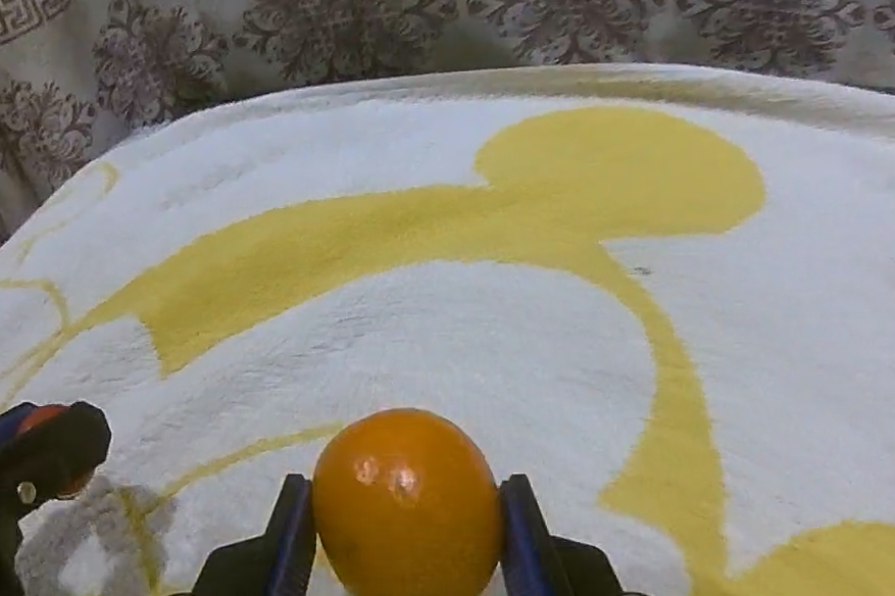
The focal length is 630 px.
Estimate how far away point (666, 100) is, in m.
0.336
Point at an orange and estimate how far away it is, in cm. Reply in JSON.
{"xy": [405, 495], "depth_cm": 10.6}
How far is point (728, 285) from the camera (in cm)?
22.4
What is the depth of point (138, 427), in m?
0.238
